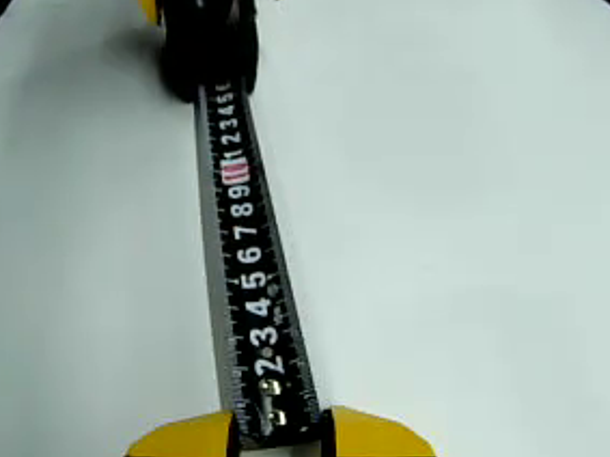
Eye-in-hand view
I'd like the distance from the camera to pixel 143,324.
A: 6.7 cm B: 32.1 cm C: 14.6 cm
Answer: C
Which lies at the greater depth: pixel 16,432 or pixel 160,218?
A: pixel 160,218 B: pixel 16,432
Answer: A
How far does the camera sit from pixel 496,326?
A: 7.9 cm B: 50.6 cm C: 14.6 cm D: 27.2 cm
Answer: C
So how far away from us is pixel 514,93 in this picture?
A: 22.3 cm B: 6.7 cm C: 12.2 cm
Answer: A
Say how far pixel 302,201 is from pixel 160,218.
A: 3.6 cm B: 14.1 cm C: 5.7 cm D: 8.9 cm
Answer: C
